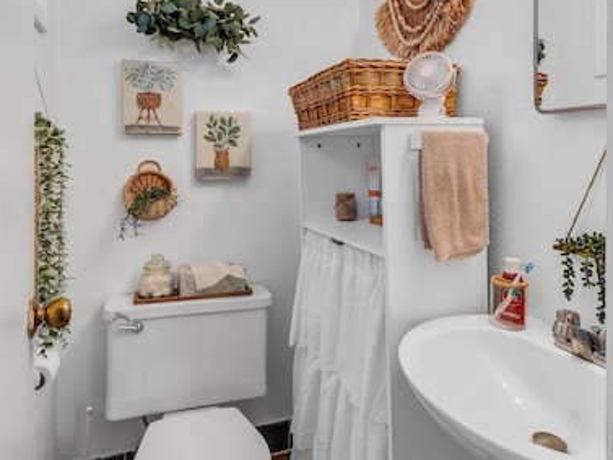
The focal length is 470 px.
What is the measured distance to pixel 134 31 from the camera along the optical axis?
5.54 ft

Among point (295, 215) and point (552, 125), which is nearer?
point (552, 125)

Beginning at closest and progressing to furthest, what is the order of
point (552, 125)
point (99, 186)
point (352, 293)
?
point (552, 125), point (352, 293), point (99, 186)

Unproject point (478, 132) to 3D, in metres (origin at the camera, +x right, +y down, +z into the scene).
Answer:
(0.44, -0.25, 1.18)

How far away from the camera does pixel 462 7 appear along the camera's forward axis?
132 centimetres

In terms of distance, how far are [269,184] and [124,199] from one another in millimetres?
564

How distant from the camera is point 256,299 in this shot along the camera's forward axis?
69.5 inches

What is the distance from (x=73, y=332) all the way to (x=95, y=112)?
0.80 m

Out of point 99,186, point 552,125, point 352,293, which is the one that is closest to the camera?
point 552,125

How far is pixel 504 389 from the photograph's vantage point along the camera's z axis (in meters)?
1.12

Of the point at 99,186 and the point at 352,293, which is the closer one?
the point at 352,293

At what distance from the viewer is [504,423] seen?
1052 millimetres

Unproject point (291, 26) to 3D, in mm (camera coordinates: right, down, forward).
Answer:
(-60, -857, 1883)

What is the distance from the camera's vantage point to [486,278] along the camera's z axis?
1292 mm

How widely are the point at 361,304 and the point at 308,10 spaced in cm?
129

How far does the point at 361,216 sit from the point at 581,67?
3.04ft

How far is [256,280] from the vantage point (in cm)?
195

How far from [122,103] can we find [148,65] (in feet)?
0.56

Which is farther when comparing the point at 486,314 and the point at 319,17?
the point at 319,17

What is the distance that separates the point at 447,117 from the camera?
49.3 inches

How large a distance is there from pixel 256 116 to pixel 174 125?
328 mm

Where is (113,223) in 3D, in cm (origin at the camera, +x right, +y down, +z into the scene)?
(-72, -3, 174)

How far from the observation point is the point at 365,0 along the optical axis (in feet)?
6.33
